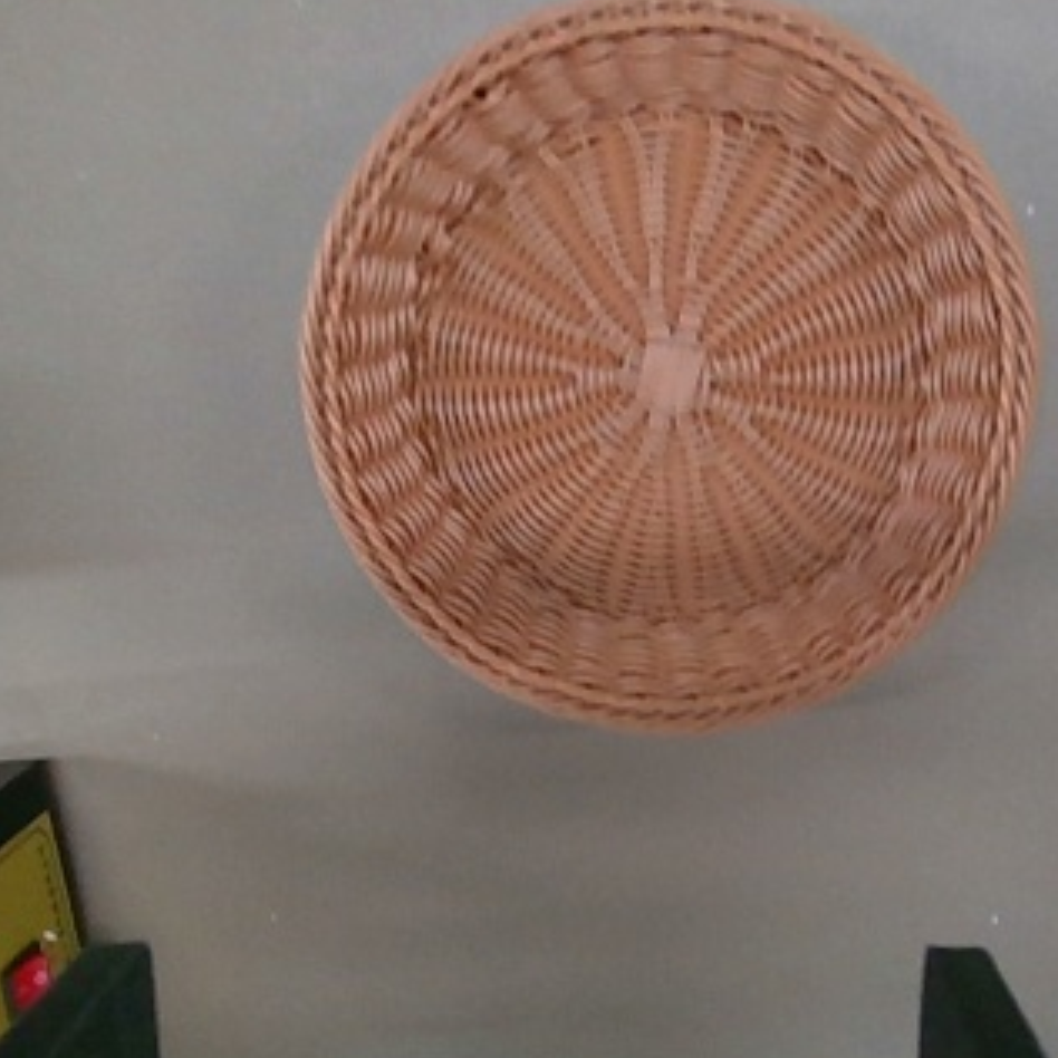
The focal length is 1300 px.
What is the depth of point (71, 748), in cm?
62.2
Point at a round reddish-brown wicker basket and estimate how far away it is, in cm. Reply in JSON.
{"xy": [671, 333], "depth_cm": 55.4}
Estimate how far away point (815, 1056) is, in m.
0.64
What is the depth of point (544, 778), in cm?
61.4
